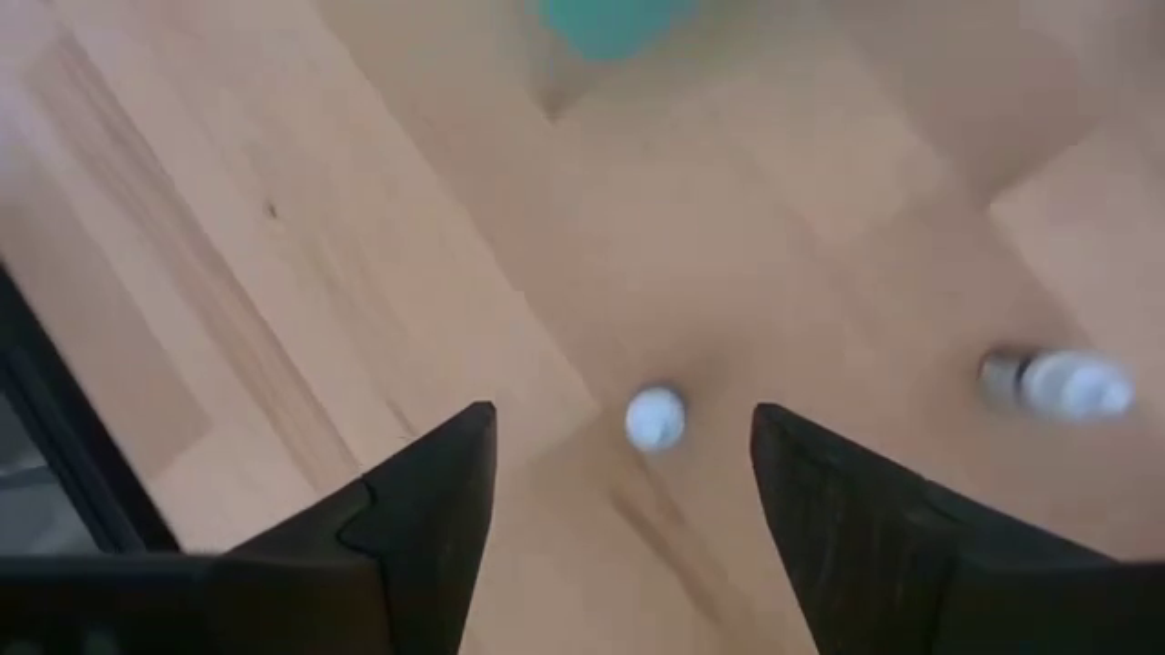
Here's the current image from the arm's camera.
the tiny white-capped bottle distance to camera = 17.7 cm
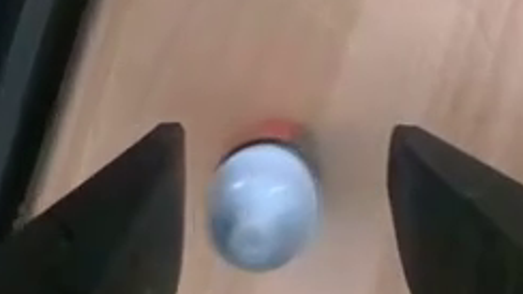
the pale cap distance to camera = 10.4 cm
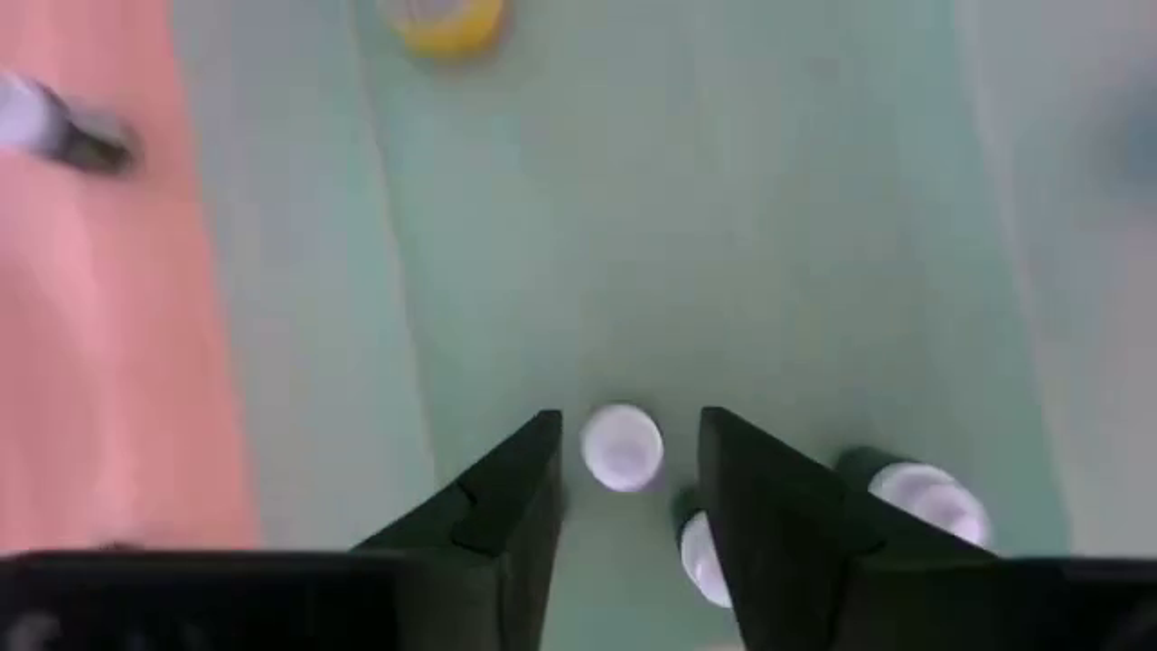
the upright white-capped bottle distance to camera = 13.7 cm
